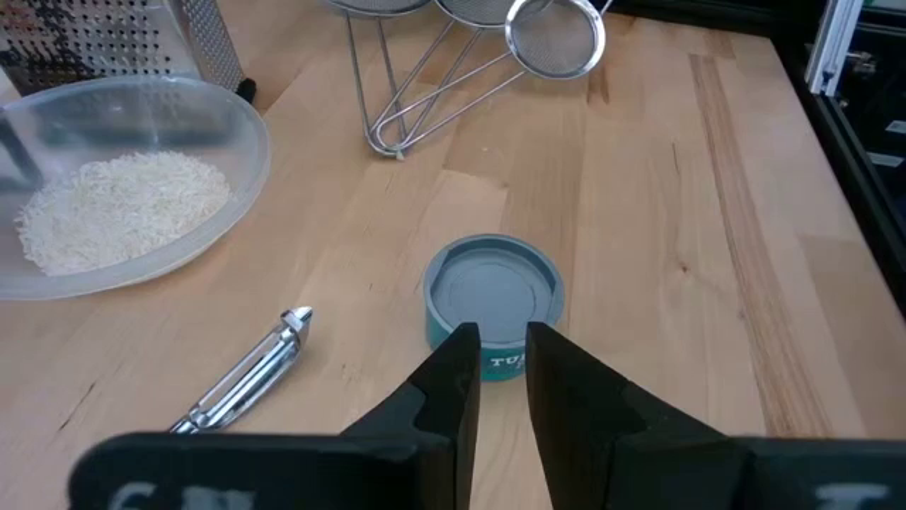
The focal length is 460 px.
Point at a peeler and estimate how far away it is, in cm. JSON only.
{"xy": [254, 381], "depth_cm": 20.0}
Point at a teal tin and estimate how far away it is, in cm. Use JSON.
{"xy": [494, 295], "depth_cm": 21.7}
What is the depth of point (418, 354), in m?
0.224
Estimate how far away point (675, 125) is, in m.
0.368
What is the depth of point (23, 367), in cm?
20.6
